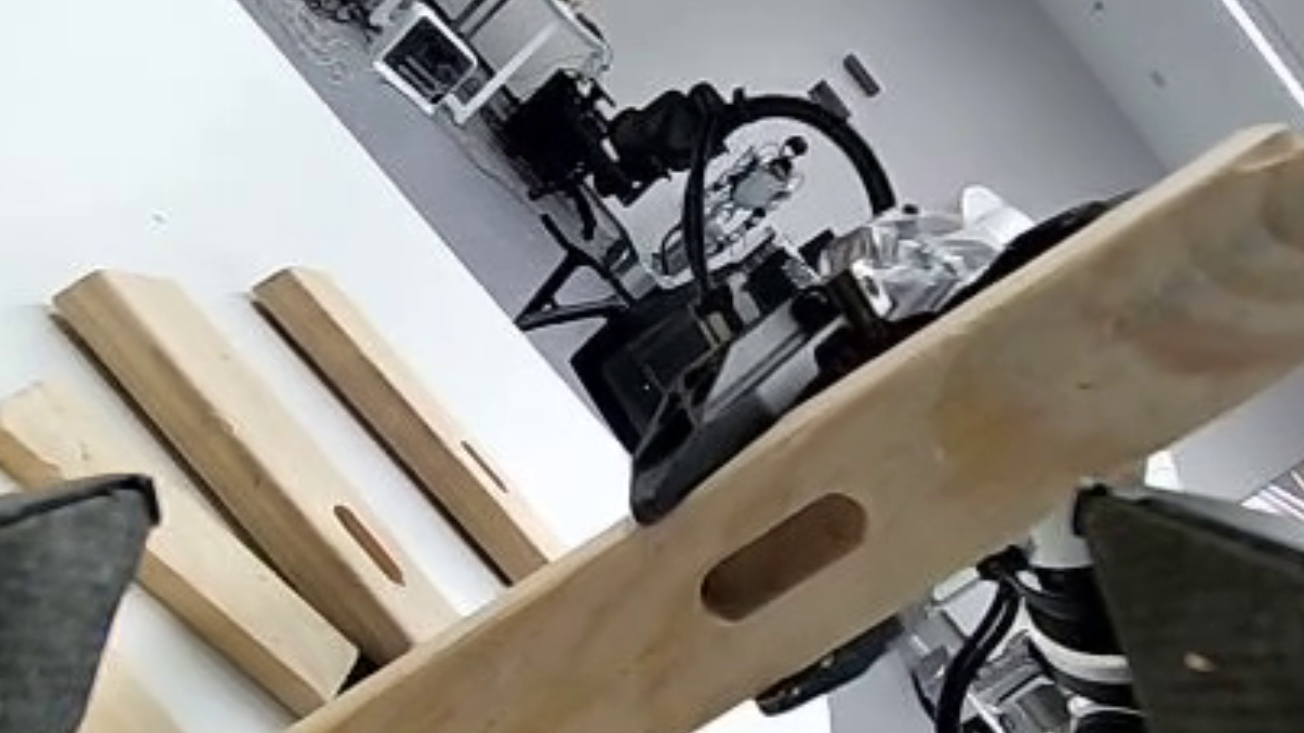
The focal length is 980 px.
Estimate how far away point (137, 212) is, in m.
0.364
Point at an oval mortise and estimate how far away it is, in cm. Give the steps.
Position in the image: (825, 530)
Opposite edges: (707, 607), (862, 506)
Size in the image = sqrt((862 - 707)**2 + (607 - 506)**2) = 185 px
Actual size ~ 3.3 cm
Depth = focal length * actual size / size in the image = 980 * 3.3 / 185 = 17.5 cm
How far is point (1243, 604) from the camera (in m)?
0.066
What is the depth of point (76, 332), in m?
0.293
